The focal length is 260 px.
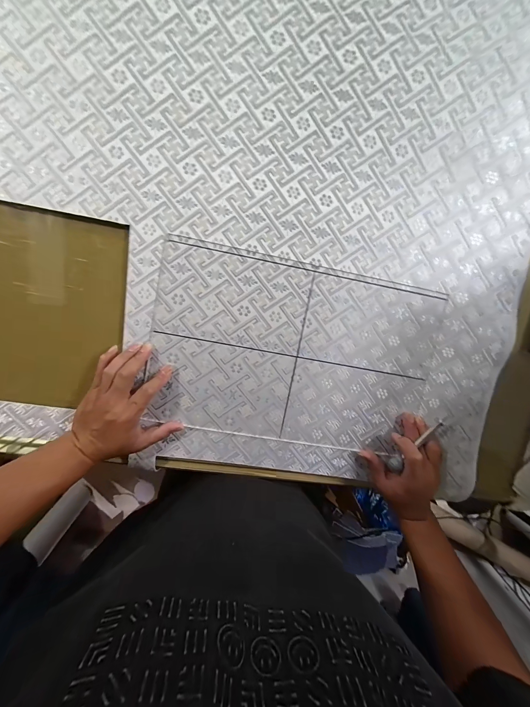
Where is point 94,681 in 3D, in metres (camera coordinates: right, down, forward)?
(-0.095, 0.184, 0.144)

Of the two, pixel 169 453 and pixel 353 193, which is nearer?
pixel 353 193

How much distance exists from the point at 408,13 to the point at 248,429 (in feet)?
1.914

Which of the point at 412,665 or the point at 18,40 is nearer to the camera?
the point at 412,665

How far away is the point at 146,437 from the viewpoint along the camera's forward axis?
361 millimetres

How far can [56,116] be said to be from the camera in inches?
12.45

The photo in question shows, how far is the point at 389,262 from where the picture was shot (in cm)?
37.3

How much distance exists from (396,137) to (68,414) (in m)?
0.601

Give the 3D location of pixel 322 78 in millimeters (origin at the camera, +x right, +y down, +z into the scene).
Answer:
(73, -348, 326)

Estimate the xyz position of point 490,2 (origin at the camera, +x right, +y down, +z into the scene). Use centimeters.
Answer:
(28.6, -44.6, 32.7)

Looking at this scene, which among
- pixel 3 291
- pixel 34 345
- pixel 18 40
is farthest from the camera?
pixel 34 345

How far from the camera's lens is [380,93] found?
1.086 feet

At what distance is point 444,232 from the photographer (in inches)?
14.56

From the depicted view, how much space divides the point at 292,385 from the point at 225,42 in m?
0.445

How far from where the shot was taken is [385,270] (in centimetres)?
37.6

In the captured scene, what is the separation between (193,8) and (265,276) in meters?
0.320

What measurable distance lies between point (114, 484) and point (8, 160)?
1472 millimetres

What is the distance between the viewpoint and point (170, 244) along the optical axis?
0.346 m

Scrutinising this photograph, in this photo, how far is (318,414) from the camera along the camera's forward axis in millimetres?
401

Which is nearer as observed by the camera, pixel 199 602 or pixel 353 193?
pixel 199 602

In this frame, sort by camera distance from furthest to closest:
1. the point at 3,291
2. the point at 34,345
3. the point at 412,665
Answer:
the point at 34,345 → the point at 3,291 → the point at 412,665

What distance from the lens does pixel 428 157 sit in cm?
35.4
